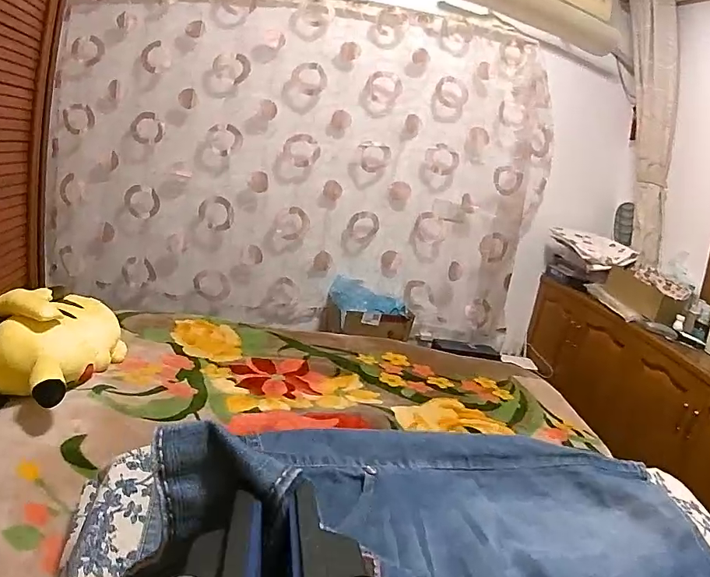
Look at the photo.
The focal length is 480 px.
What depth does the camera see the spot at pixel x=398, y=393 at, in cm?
approximately 118.1 centimetres
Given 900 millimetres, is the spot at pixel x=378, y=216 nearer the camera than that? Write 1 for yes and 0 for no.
0
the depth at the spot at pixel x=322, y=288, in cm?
approximately 206.9 centimetres
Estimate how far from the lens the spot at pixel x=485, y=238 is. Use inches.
approximately 83.0 inches
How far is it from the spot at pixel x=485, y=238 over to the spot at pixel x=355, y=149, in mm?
approximately 684 millimetres
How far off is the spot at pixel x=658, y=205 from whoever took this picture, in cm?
approximately 189.4 centimetres
